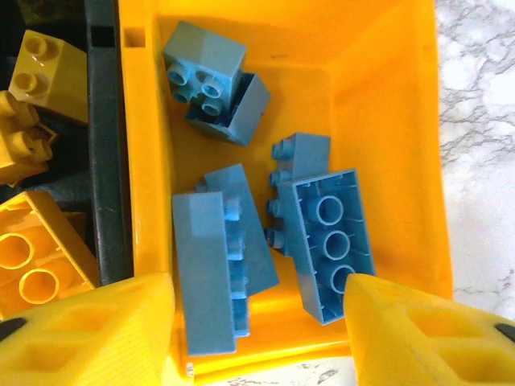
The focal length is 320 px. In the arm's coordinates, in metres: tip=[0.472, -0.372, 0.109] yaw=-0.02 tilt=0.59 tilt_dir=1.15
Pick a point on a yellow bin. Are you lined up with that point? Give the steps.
Yellow bin: pixel (394, 105)
Going straight down, the gripper lands at: (237, 264)
Gap right in the image ≈ 0.069 m
Gap up in the image ≈ 0.068 m
Image right, in the arm's axes = (cos(yaw), sin(yaw)) = (cos(-0.02), sin(-0.02)) = (1.000, -0.020)
Image up, in the arm's axes = (-sin(yaw), cos(yaw)) = (0.020, 1.000)
Move = gap right × image right + gap up × image up = 0.069 × (1.000, -0.020) + 0.068 × (0.020, 1.000) = (0.070, 0.067) m
Goal = tip + move = (0.472, -0.372) + (0.070, 0.067) = (0.542, -0.305) m
Length of the move = √(0.070² + 0.067²) = 0.097 m
Lined up (within 0.02 m)? 0.097 ≥ 0.02, so no
